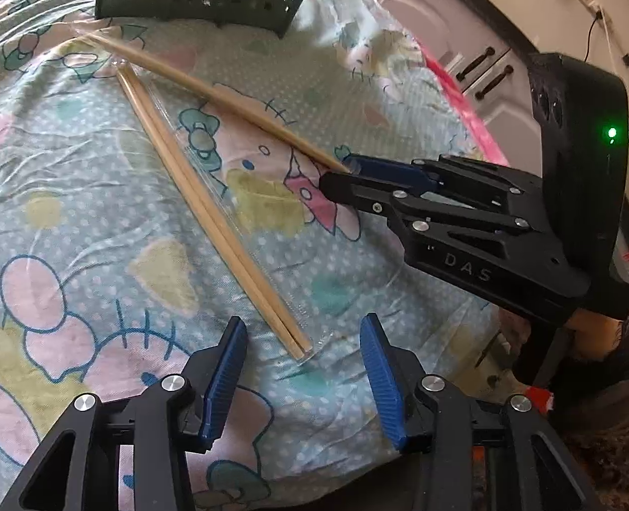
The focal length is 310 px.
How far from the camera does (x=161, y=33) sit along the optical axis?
0.160 meters

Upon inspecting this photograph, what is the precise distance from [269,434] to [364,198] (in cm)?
11.7

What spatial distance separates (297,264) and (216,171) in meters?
0.060

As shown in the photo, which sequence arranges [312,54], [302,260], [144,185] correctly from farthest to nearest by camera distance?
[312,54] > [302,260] > [144,185]

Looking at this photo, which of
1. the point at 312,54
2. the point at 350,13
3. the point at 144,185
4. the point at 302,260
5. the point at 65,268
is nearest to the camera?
the point at 65,268

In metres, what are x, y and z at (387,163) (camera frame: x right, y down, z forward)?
(0.044, -0.055, 0.175)

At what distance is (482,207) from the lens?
0.531 feet

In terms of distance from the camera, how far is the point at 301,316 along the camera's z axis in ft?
0.438

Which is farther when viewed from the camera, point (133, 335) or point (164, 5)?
point (164, 5)

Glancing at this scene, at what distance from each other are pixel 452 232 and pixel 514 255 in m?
0.027

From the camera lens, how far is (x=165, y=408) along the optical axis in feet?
0.202

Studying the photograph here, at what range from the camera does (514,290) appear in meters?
0.098

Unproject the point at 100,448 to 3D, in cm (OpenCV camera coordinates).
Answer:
(-5.2, 4.8, 5.0)

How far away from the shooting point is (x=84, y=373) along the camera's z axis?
0.081 m

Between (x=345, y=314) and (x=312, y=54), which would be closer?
(x=345, y=314)

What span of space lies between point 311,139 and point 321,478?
184 millimetres

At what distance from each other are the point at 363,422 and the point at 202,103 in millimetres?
187

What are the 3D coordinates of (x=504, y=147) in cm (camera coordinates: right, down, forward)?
(47.2, -26.2, 61.9)

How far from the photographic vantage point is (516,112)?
548mm

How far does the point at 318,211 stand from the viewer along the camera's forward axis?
0.162 m

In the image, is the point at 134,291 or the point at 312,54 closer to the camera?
the point at 134,291

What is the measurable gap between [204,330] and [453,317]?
0.498 feet

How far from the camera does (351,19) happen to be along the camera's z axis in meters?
0.325
